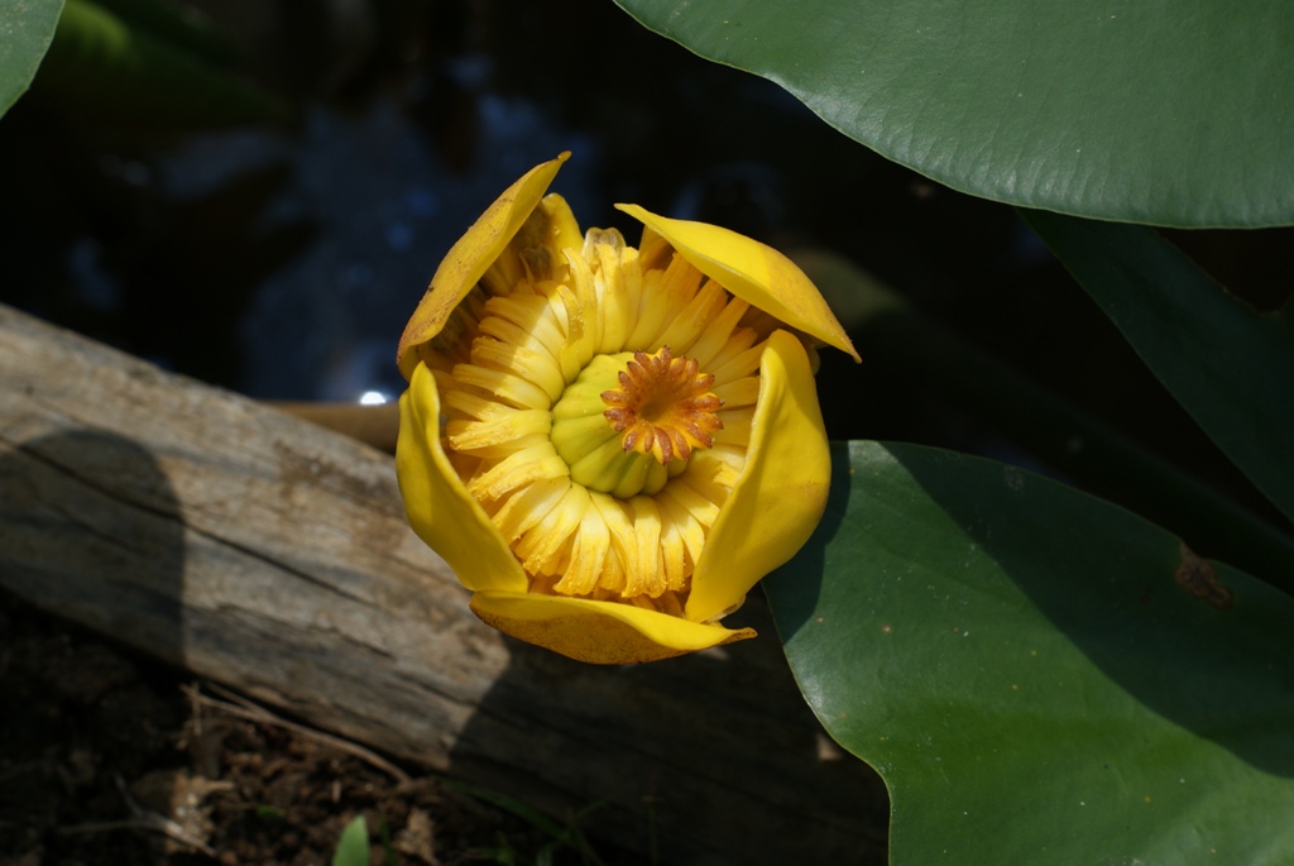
- Which of these is closer to the viewer: the flower center at 634,421 or the small twig at 310,733?
= flower center
- For a two-finger grasp, how wide is the flower bud shape in m? Digits only.
= 0.045
- So how far is the flower bud shape at 613,425 from the yellow petal at 768,486 in m? Digits only.
= 0.017
- Give me a length estimate for the small twig at 310,733. (Unit: m) Digits only.
= 0.031
- I want to know how far the yellow petal at 768,486 is from the camera. (Unit: m) Digits only.
= 0.140
- how wide would u say the flower center at 634,421 is
(Unit: m) Digits only.
= 0.014
- Need the yellow petal at 768,486's length. (Unit: m) Digits only.
= 0.025
